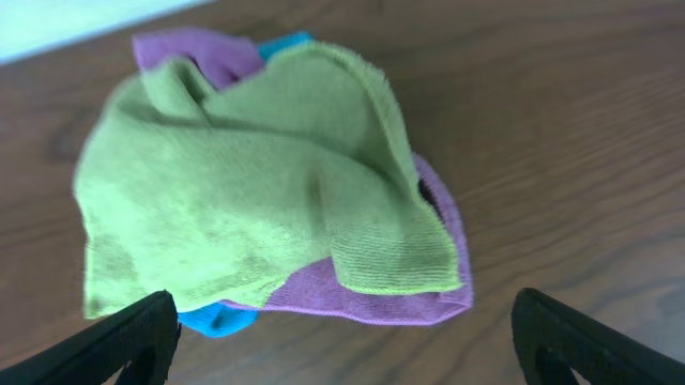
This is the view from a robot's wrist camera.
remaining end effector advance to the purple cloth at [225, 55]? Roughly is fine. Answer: 5 inches
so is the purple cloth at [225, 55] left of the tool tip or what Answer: Yes
